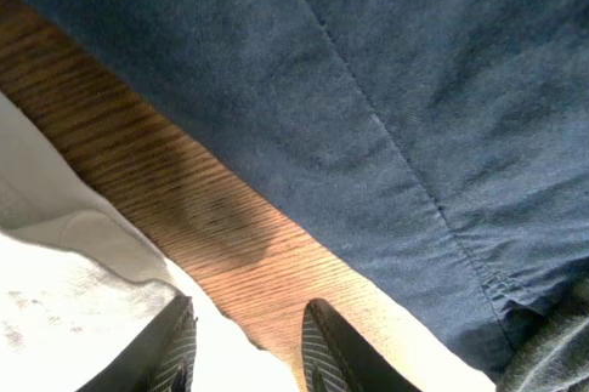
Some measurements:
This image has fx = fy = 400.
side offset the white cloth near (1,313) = left 61 millimeters
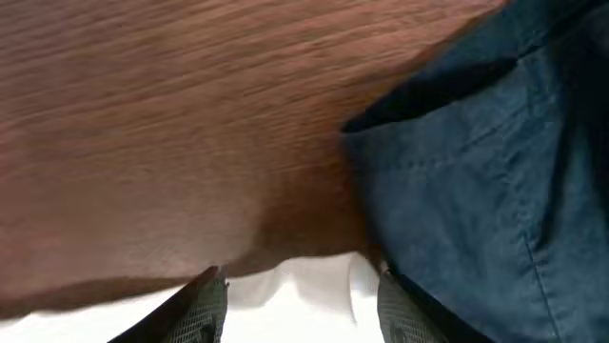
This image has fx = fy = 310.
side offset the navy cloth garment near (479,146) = right 54 millimeters
